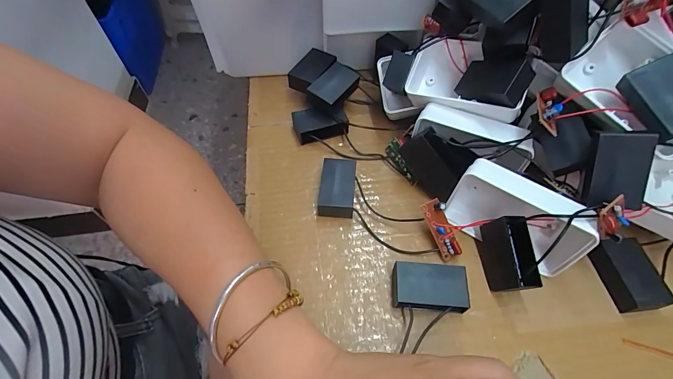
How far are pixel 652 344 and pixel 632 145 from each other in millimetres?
133

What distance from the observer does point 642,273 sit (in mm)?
232

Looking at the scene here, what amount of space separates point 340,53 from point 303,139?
113 mm

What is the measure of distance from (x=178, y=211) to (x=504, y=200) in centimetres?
23.1

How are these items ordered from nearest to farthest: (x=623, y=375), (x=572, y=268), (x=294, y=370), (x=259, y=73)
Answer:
(x=294, y=370)
(x=623, y=375)
(x=572, y=268)
(x=259, y=73)

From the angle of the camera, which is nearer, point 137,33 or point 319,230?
point 319,230

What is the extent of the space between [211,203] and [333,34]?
0.634ft

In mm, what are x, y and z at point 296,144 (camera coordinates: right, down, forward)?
(-37, -42, 311)

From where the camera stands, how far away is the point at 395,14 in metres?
0.29

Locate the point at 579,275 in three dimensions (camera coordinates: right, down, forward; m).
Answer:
(0.181, 0.064, 0.247)

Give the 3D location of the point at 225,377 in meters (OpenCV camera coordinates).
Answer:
(-0.125, 0.213, 0.376)

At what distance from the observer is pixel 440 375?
14.6cm

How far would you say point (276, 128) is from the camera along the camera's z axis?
0.33 m

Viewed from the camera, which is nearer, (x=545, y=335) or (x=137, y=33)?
(x=545, y=335)

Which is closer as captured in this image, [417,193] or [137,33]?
[417,193]

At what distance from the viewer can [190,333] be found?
373mm

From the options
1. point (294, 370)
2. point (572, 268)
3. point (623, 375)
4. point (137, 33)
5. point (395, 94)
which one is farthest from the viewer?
point (137, 33)

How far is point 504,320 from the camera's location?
226mm

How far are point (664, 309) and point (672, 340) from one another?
0.81 inches

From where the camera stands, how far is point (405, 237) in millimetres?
260

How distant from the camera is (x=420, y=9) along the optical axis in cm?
29.1

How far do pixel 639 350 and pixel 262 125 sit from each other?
1.103 ft

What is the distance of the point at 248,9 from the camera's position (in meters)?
0.29
